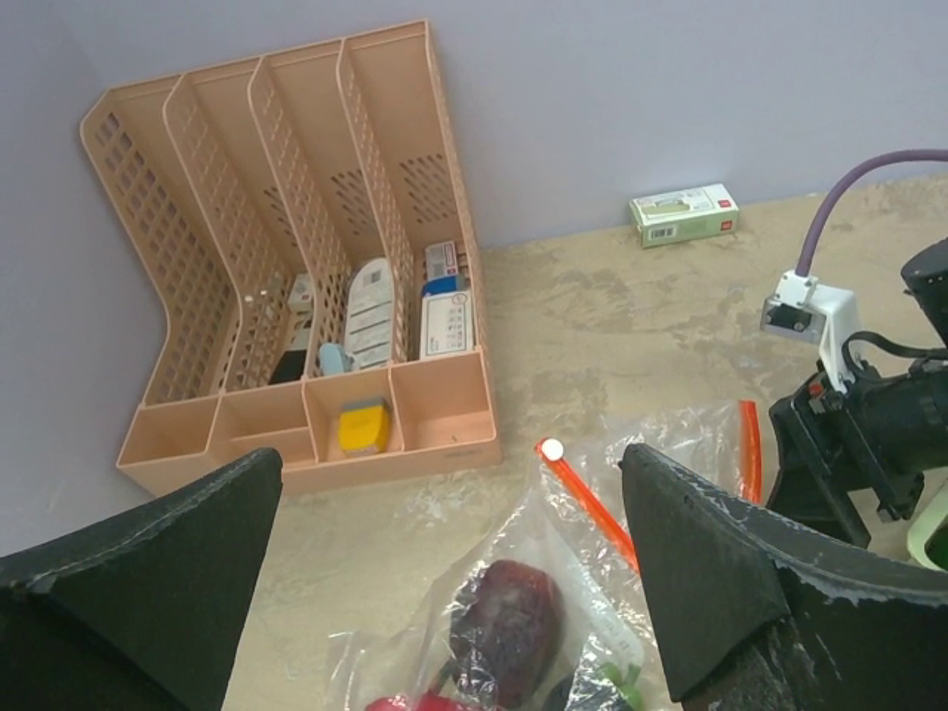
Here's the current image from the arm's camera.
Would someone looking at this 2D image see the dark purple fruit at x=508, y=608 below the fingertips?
yes
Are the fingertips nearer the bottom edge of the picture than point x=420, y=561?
no
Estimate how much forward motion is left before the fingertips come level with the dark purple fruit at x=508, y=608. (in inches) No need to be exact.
2 inches
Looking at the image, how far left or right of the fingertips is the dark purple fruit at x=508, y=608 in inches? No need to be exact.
right: 1 inch
